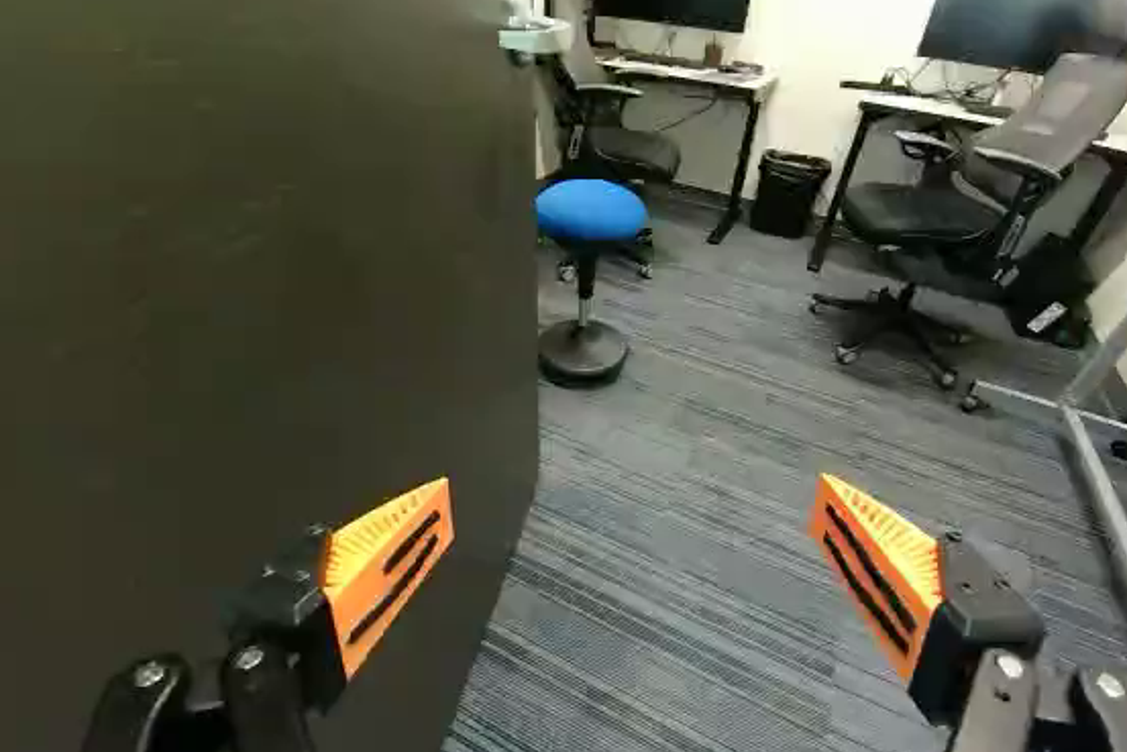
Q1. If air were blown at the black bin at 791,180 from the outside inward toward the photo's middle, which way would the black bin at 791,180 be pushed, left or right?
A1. Left.

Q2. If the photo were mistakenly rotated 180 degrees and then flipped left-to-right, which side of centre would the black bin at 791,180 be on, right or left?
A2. Right.

